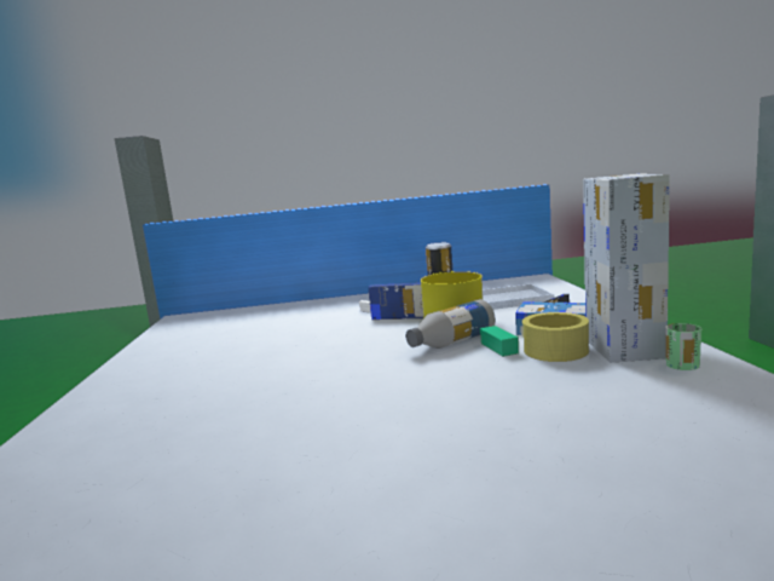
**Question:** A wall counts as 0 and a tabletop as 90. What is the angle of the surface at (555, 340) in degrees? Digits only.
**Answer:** 0

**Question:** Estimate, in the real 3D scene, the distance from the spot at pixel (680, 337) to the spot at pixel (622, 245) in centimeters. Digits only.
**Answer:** 13.8

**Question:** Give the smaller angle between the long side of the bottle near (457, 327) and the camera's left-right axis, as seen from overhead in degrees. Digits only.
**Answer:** 36

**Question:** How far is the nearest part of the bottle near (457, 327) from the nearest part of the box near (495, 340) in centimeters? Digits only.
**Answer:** 1.5

